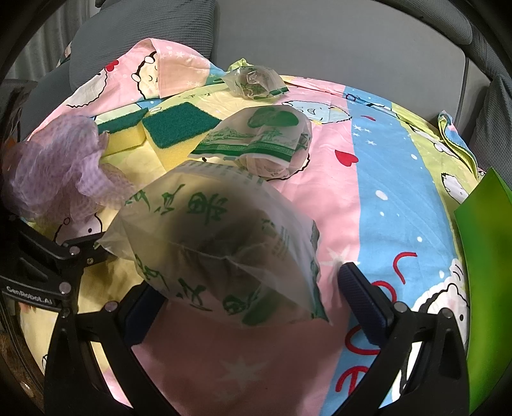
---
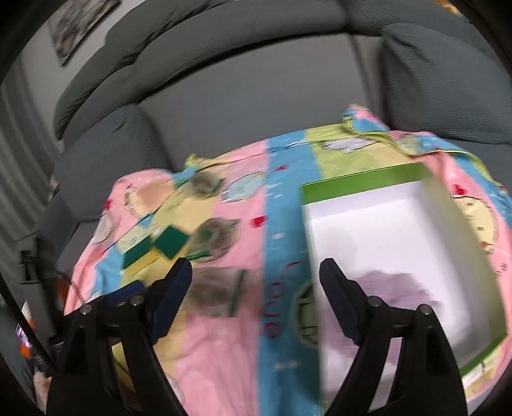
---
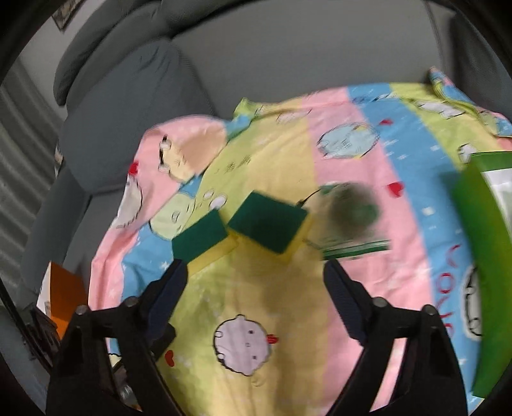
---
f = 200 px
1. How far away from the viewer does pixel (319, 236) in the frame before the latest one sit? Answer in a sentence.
By my estimate, pixel (319, 236) in the frame before the latest one is 27.0 cm from the camera.
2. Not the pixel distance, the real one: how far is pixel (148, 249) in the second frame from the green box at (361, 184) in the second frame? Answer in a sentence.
The distance from pixel (148, 249) in the second frame to the green box at (361, 184) in the second frame is 39.8 cm.
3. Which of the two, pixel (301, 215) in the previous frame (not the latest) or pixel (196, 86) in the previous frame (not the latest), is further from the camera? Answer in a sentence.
Ranking pixel (301, 215) in the previous frame (not the latest) and pixel (196, 86) in the previous frame (not the latest) by depth, the farther comes out as pixel (196, 86) in the previous frame (not the latest).
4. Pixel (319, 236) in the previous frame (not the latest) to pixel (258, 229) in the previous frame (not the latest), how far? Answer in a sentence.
From pixel (319, 236) in the previous frame (not the latest) to pixel (258, 229) in the previous frame (not the latest) it is 10.7 cm.
